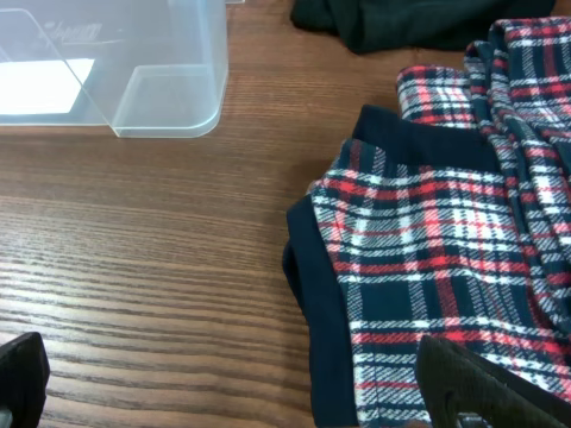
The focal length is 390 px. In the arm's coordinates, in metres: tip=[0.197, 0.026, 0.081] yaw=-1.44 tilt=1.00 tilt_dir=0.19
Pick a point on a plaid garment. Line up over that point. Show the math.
Plaid garment: at (476, 255)
Spot straight below the gripper: (260, 402)
Error right in the picture ~ 0.099 m
Error up in the picture ~ 0.056 m
Picture right, in the arm's axes = (cos(yaw), sin(yaw)) = (cos(-1.44), sin(-1.44)) = (0.130, -0.991)
Picture up, in the arm's axes = (-sin(yaw), cos(yaw)) = (0.991, 0.130)
Move = error right * picture right + error up * picture up = 0.099 * (0.130, -0.991) + 0.056 * (0.991, 0.130) = (0.068, -0.091) m
Target = tip + move = (0.197, 0.026) + (0.068, -0.091) = (0.265, -0.065) m
Distance to move = sqrt(0.068**2 + (-0.091)**2) = 0.114 m
Lined up before moving (within 0.02 m)? 0.114 >= 0.02, so no
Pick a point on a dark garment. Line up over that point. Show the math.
Dark garment: at (376, 24)
Spot straight below the gripper: (260, 402)
Error right in the picture ~ 0.092 m
Error up in the picture ~ 0.250 m
Picture right, in the arm's axes = (cos(yaw), sin(yaw)) = (cos(-1.44), sin(-1.44)) = (0.130, -0.991)
Picture up, in the arm's axes = (-sin(yaw), cos(yaw)) = (0.991, 0.130)
Move = error right * picture right + error up * picture up = 0.092 * (0.130, -0.991) + 0.250 * (0.991, 0.130) = (0.260, -0.059) m
Target = tip + move = (0.197, 0.026) + (0.260, -0.059) = (0.457, -0.033) m
Distance to move = sqrt(0.260**2 + (-0.059)**2) = 0.267 m
Lined up before moving (within 0.02 m)? 0.267 >= 0.02, so no
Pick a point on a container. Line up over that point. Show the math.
Container: at (117, 63)
Spot straight below the gripper: (260, 402)
Error right in the picture ~ -0.074 m
Error up in the picture ~ 0.165 m
Picture right, in the arm's axes = (cos(yaw), sin(yaw)) = (cos(-1.44), sin(-1.44)) = (0.130, -0.991)
Picture up, in the arm's axes = (-sin(yaw), cos(yaw)) = (0.991, 0.130)
Move = error right * picture right + error up * picture up = -0.074 * (0.130, -0.991) + 0.165 * (0.991, 0.130) = (0.154, 0.095) m
Target = tip + move = (0.197, 0.026) + (0.154, 0.095) = (0.351, 0.121) m
Distance to move = sqrt(0.154**2 + 0.095**2) = 0.181 m
Lined up before moving (within 0.02 m)? 0.181 >= 0.02, so no
